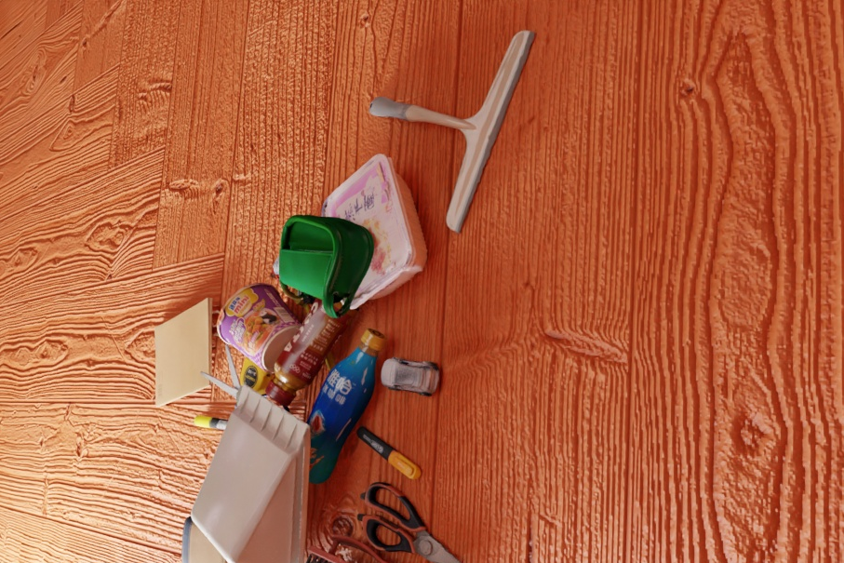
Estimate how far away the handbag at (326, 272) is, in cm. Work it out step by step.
Endpoints: (330, 217), (330, 317)
Real size ≈ 12.9 cm
Apparent size = 317 − 217 = 100 px
Focal length ≈ 850 px
Depth = focal length × real size ÷ apparent size = 850 × 12.9 ÷ 100 = 109.7 cm
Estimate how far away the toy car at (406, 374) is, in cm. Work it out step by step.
Endpoints: (381, 370), (439, 381)
Real size ≈ 7.3 cm
Apparent size = √((439 − 381)² + (381 − 370)²) = 59 px
Depth = focal length × real size ÷ apparent size = 850 × 7.3 ÷ 59 = 105.2 cm
